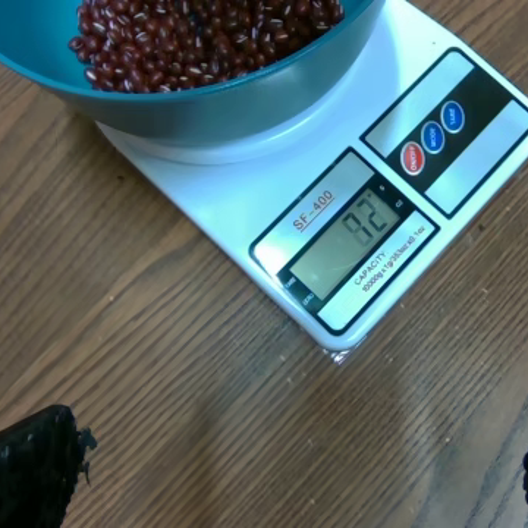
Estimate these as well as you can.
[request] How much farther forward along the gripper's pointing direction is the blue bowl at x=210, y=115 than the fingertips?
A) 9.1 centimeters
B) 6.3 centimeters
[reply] A
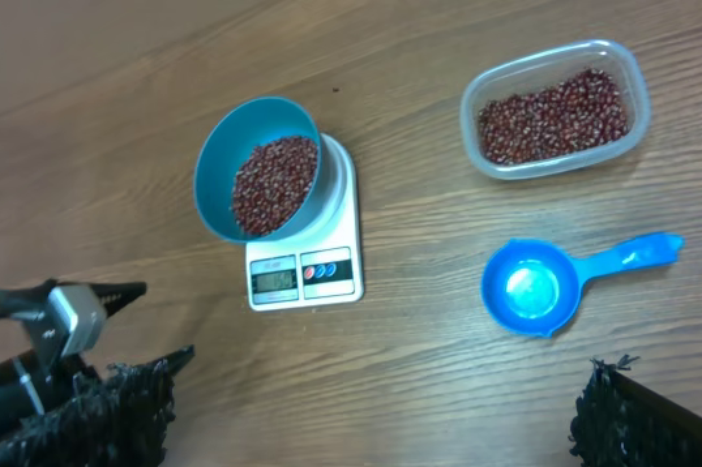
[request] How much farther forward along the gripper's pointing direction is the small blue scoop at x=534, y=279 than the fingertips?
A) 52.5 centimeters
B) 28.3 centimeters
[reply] B
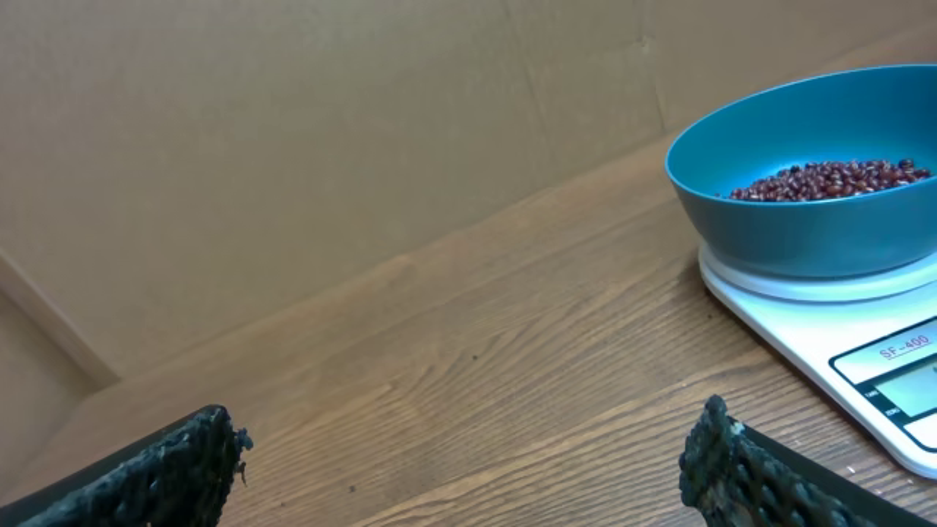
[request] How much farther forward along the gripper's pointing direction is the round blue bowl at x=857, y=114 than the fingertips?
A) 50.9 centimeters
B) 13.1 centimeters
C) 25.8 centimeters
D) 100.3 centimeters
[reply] C
